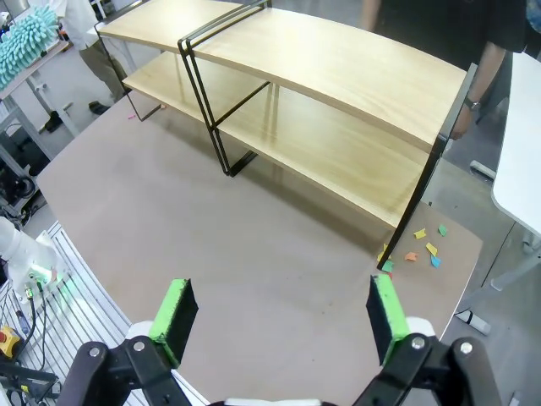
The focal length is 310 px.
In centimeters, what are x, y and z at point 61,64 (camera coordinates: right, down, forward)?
(-312.2, -214.1, 339.5)

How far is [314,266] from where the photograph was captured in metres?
0.586

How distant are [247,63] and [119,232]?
513mm

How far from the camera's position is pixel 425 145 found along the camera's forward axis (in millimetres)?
293

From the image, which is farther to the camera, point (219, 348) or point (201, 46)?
point (219, 348)

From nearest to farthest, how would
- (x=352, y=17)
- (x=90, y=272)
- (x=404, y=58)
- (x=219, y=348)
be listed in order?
(x=404, y=58)
(x=219, y=348)
(x=90, y=272)
(x=352, y=17)

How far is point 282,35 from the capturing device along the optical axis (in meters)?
0.427

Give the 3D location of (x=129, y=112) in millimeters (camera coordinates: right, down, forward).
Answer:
(-482, -327, 927)

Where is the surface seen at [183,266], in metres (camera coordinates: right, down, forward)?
(-0.184, 0.121, 0.618)

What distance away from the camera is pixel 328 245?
0.607 m

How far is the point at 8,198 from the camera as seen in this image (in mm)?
1731

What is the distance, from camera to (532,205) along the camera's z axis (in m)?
0.585

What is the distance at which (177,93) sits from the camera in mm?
676

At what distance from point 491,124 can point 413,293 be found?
2.138 metres

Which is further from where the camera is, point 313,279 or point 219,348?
point 313,279

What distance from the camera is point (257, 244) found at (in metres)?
0.626

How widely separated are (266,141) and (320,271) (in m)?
0.270

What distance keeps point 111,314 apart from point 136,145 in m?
0.488

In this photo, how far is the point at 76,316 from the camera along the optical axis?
2.347 feet

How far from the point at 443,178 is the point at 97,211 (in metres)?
1.812

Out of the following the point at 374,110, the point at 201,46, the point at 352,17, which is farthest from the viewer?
the point at 352,17

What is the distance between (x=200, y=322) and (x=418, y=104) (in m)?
0.518

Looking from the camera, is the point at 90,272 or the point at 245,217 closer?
the point at 245,217
